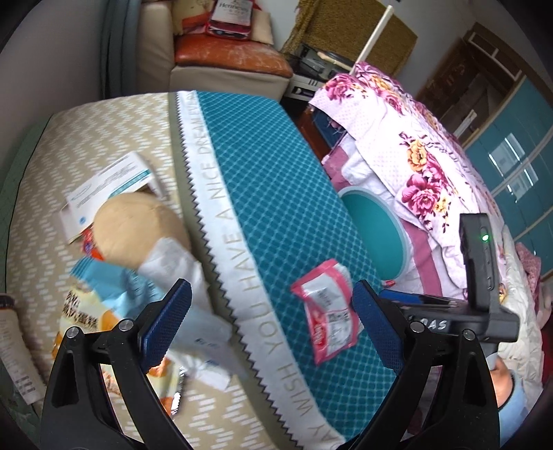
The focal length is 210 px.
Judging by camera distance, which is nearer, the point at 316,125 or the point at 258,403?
the point at 258,403

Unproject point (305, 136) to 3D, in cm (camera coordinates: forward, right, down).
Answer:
(96.0, 16.8, -42.9)

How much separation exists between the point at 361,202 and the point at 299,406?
17.68 inches

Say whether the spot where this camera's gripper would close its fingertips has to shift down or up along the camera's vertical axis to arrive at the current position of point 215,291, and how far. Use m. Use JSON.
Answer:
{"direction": "down", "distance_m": 0.030}

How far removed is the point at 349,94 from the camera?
0.611 m

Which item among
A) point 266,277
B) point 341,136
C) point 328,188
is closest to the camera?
point 266,277

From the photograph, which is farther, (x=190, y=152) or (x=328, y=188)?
(x=328, y=188)

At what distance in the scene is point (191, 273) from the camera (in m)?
0.161

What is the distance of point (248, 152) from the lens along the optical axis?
0.312 metres

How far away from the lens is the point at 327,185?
0.333 meters

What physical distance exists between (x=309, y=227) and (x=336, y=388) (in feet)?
0.683

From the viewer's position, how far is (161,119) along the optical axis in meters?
0.288

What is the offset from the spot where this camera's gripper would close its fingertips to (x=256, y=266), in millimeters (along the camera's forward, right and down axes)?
(96, -15, 9)

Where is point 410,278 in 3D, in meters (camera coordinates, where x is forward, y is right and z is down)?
(0.509, 0.407, 0.153)

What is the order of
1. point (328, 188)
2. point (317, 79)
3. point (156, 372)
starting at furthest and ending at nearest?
point (317, 79) > point (328, 188) > point (156, 372)

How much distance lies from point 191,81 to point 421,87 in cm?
294.4

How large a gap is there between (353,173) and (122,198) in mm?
623

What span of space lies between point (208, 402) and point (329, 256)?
0.220 meters

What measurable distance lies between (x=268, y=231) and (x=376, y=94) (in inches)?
28.13

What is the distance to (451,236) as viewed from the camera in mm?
377

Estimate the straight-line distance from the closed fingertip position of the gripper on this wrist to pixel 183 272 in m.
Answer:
0.071

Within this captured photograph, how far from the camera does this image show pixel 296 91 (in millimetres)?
1287

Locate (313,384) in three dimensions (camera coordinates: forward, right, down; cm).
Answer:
(17.7, 4.6, 16.9)

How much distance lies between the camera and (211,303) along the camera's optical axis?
189mm

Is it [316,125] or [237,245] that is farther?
[316,125]

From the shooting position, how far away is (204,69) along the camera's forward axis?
0.766 m

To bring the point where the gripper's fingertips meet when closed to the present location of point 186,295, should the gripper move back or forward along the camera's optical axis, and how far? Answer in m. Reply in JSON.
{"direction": "back", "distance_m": 0.029}
